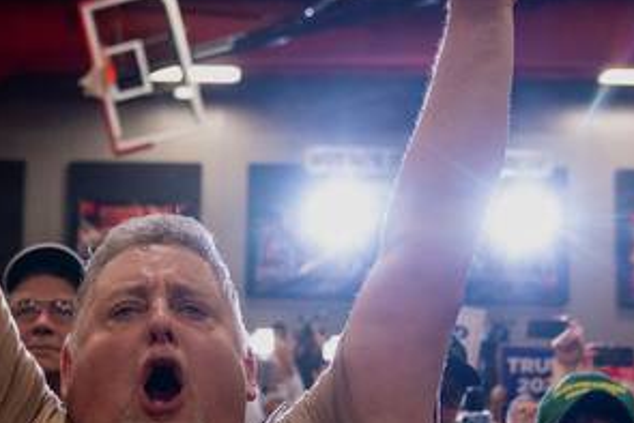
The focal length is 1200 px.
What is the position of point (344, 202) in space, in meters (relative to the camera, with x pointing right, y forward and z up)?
(0.20, 8.80, 0.06)

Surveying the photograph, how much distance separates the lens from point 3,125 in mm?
8936

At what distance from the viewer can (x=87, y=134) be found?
29.4 feet

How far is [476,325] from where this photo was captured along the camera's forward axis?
4801 mm

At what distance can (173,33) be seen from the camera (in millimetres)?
7421

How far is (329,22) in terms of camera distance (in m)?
7.80

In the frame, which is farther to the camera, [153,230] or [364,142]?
[364,142]

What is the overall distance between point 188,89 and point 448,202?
19.3 ft

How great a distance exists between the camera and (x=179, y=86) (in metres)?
7.55

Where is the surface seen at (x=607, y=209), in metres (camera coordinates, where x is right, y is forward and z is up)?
(2.11, 8.98, 0.02)

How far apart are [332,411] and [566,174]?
25.2ft

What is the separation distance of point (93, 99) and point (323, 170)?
1830 millimetres

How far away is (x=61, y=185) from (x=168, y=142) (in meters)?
0.87

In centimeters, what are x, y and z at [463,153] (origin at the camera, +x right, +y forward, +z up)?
(19, 157, 8)

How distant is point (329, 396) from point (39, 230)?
7.56 meters

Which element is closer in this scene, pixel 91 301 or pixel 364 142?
pixel 91 301

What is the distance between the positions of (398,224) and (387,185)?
23.9ft

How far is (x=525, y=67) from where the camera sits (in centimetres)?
811

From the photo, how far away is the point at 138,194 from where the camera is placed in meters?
8.84

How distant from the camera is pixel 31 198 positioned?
29.0ft

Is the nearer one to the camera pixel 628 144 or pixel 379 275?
pixel 379 275
